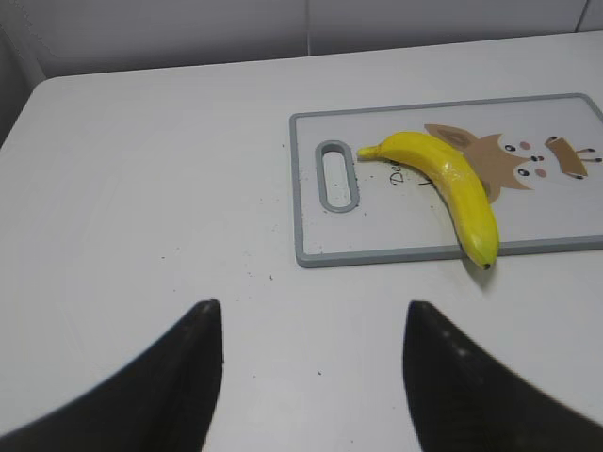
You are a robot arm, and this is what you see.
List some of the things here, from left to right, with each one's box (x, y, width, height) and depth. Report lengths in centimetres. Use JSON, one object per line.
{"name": "white cutting board", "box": [290, 94, 313, 172], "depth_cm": 45.4}
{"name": "yellow banana", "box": [358, 132, 141, 137], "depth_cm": 42.9}

